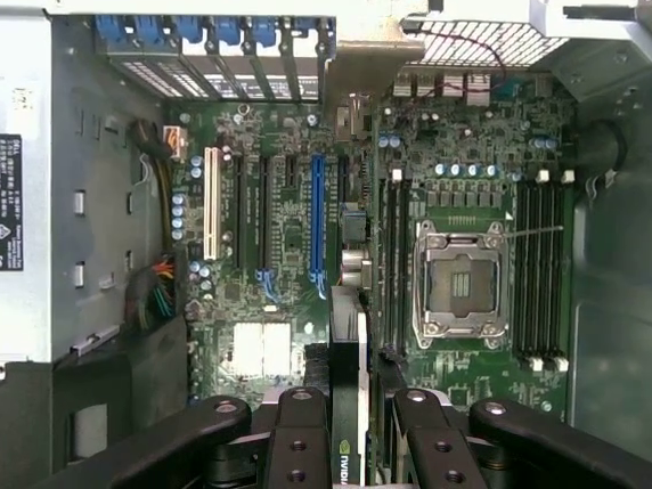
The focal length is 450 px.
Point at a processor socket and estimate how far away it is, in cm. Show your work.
Location: (461, 269)
Opposite edges: (460, 234), (460, 336)
Size in the image = 336 - 234 = 102 px
Real size ≈ 8.2 cm
Distance = focal length · real size / size in the image = 450 · 8.2 / 102 = 36.2 cm
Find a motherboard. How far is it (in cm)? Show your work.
Location: (433, 206)
Opposite edges: (172, 233), (570, 247)
Size in the image = √((570 - 172)² + (247 - 233)²) = 398 px
Real size ≈ 31.6 cm
Distance = focal length · real size / size in the image = 450 · 31.6 / 398 = 35.7 cm
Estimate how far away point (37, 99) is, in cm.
20.9
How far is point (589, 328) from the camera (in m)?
0.339
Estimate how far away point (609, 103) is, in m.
0.304
